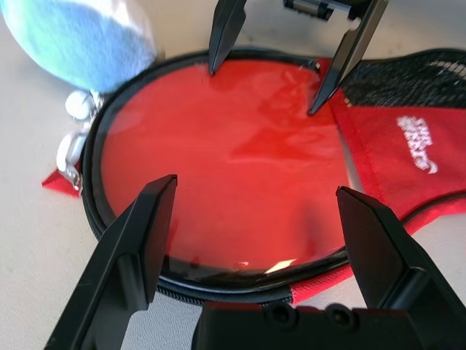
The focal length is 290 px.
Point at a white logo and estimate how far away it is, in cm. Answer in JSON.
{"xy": [415, 127], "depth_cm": 16.8}
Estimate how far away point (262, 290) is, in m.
0.133
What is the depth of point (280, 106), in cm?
19.4
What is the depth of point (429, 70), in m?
0.199
